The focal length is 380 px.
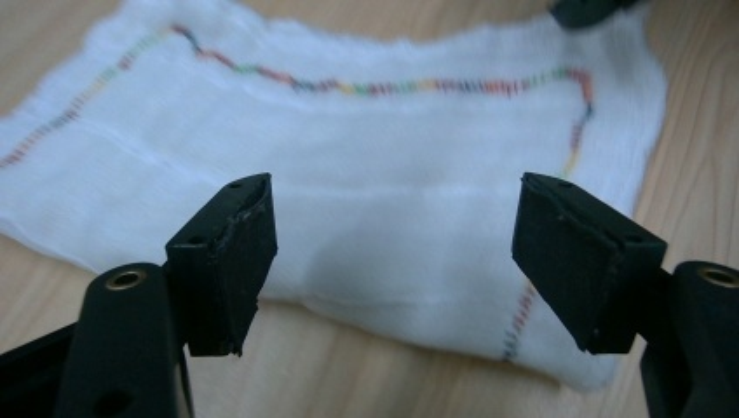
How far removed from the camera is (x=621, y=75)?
0.170 meters

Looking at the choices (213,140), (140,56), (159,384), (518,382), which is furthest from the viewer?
(140,56)

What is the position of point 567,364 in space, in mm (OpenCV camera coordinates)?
(64, 51, 121)

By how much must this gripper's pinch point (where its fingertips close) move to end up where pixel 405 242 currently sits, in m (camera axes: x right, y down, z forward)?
(0.003, 0.006, 0.029)

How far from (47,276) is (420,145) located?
0.160m

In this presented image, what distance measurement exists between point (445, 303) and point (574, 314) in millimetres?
58

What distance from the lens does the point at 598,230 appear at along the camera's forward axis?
0.228 feet

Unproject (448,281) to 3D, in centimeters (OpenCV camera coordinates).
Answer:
(2.9, 2.6, 13.4)

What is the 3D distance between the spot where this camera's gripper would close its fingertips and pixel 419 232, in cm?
3.2

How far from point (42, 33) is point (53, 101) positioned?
55 mm

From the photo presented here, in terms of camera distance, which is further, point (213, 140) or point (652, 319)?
point (213, 140)

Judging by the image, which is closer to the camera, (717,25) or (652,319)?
(652,319)

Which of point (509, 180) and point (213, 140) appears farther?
point (213, 140)

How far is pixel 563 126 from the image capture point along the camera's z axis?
161 mm

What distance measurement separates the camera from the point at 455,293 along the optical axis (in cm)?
13.1

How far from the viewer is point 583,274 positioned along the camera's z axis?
0.237 feet

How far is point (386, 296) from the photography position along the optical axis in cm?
13.1

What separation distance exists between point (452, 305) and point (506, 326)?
19 mm

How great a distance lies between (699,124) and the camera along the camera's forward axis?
0.513 feet

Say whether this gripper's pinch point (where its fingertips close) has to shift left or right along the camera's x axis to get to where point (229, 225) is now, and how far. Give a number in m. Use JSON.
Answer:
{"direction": "left", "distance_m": 0.039}

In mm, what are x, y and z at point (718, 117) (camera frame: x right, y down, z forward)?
(147, -38, 157)

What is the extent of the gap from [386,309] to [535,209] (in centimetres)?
6.4

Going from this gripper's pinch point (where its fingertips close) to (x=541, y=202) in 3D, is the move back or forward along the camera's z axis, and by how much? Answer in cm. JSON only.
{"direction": "back", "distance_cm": 2.9}

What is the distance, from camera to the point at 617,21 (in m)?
0.184

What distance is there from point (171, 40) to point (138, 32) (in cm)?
2.3

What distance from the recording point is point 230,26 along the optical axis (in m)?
0.203

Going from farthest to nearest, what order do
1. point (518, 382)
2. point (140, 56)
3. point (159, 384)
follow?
point (140, 56) > point (518, 382) > point (159, 384)
